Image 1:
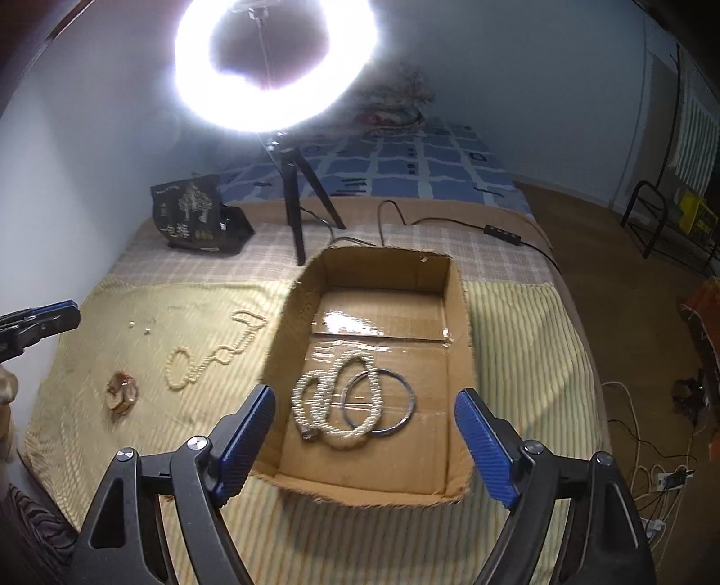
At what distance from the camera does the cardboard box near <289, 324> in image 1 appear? Approximately 0.27 m.
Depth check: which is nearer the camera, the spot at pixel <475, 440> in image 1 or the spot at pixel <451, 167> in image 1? The spot at pixel <475, 440> in image 1.
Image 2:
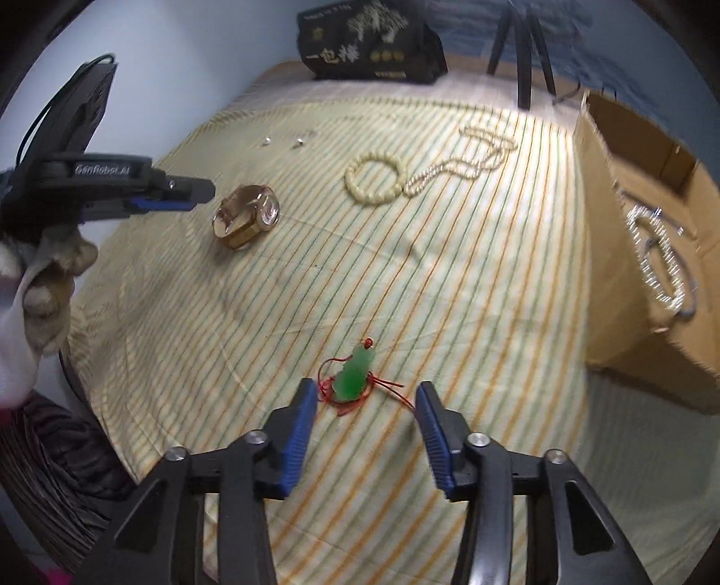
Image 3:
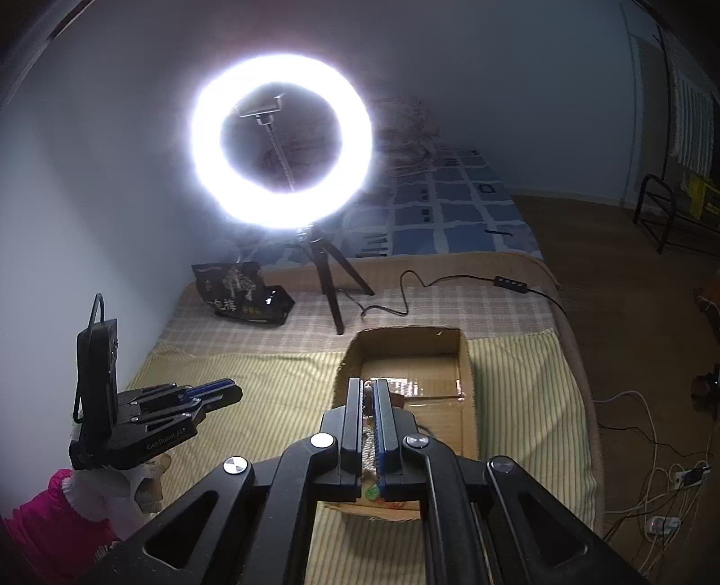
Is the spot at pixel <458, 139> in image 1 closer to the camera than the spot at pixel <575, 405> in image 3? No.
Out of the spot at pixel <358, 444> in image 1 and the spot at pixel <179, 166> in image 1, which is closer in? The spot at pixel <358, 444> in image 1.
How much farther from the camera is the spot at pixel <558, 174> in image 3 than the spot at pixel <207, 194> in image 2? 1.08 m.
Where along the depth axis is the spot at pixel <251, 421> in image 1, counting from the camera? Approximately 0.08 m.
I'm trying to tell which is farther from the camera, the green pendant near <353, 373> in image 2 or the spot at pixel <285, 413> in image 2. The green pendant near <353, 373> in image 2.
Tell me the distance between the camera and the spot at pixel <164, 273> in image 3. Approximately 0.66 m.
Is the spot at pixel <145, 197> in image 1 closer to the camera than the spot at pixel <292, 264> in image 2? No.
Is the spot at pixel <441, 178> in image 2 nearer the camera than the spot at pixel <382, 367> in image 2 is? No.
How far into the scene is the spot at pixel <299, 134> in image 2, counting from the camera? Approximately 0.26 m.
